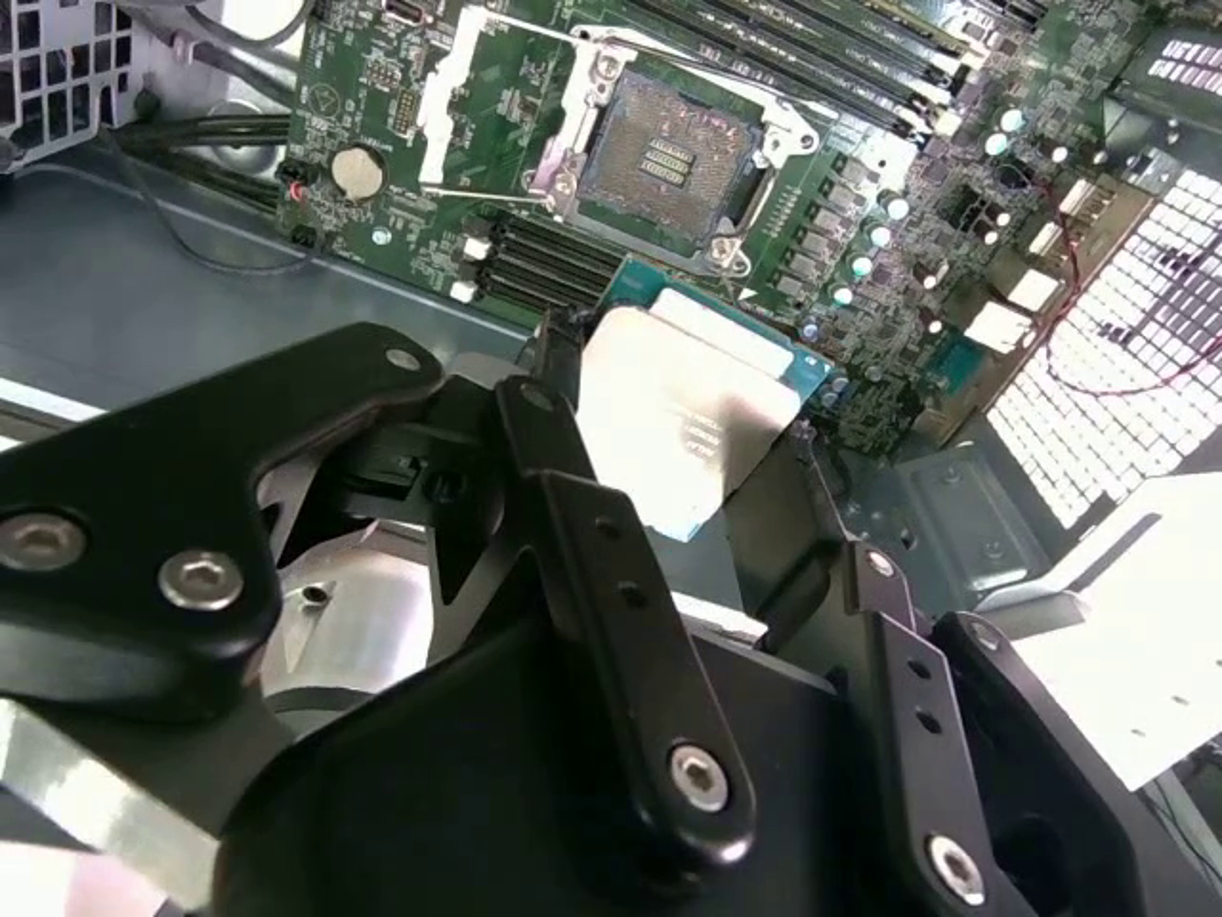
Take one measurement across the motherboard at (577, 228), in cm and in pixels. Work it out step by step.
Physical span ≈ 31.1 cm
Edge pixels: (281, 228), (1030, 228)
Span in pixels = 1030 − 281 = 749 px
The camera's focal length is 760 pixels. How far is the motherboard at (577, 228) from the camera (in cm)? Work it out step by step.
Depth = focal length × physical span ÷ span in pixels = 760 × 31.1 ÷ 749 = 31.6 cm
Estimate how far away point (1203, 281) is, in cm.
24.2
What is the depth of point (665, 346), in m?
0.137
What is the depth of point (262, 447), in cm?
8.0
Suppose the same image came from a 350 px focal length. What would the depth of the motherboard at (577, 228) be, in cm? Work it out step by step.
Depth = focal length × physical span ÷ span in pixels = 350 × 31.1 ÷ 749 = 14.5 cm
